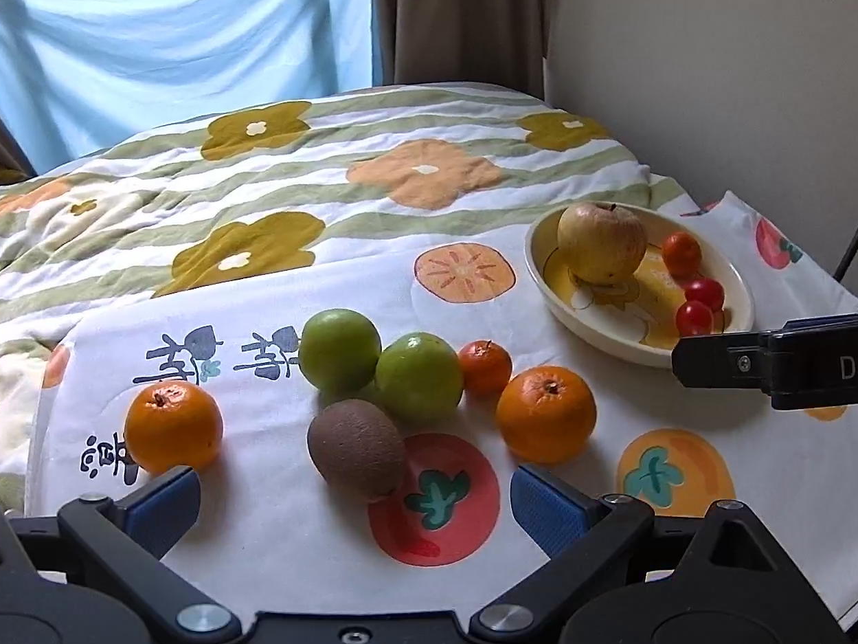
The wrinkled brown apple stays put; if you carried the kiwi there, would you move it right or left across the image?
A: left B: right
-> B: right
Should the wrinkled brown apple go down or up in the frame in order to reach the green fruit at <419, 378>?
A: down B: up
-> A: down
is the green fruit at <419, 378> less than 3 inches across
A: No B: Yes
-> B: Yes
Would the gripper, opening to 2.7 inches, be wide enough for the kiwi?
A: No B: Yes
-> B: Yes
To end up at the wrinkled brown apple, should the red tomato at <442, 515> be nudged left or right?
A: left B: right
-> B: right
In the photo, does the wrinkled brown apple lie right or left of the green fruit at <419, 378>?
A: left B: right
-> B: right
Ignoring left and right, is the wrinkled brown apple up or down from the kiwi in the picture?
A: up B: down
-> A: up
